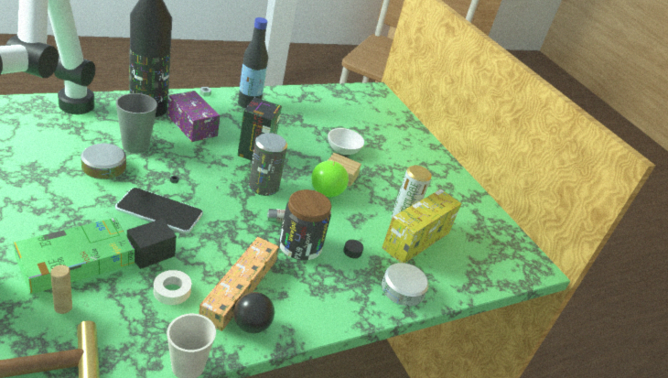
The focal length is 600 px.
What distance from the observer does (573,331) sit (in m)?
2.206

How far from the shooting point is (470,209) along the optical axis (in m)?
1.409

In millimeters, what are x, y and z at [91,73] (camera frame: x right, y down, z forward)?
(-541, -257, 1360)

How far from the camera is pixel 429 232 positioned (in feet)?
3.997

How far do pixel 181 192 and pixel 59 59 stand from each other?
1.347 feet

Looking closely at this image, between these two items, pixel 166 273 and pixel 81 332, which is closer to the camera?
pixel 81 332

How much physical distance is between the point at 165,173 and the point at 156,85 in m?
0.234

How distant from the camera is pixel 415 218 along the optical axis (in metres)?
1.195

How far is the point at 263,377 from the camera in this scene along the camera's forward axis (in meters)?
1.794

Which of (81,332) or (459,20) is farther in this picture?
(459,20)

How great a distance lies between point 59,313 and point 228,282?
0.263m

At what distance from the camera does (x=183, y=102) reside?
4.614 ft

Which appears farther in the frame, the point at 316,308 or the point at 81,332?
the point at 316,308

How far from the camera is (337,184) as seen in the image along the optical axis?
128.9cm

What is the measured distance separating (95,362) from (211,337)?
0.166m

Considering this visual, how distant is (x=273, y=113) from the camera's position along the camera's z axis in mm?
1327

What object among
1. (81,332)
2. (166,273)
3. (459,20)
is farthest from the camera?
(459,20)

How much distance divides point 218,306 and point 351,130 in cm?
66.7

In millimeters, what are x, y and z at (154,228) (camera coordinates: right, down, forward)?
(-317, 69, 1077)

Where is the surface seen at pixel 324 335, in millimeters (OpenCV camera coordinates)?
(-16, 249, 1030)

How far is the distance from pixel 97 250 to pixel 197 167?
345 mm

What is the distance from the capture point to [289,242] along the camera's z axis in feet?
3.728

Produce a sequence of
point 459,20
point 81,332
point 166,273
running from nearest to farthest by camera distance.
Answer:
point 81,332 → point 166,273 → point 459,20
